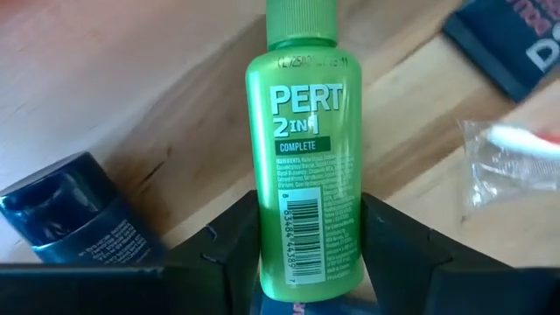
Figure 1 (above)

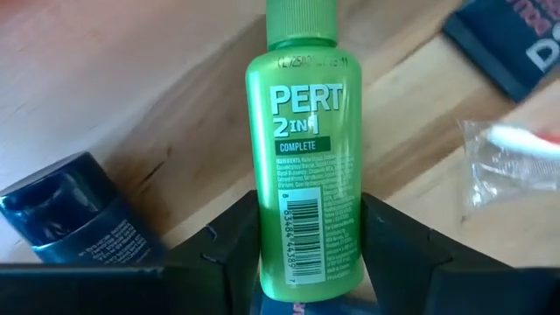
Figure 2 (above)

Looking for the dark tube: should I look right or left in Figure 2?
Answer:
left
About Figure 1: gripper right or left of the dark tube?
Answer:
right
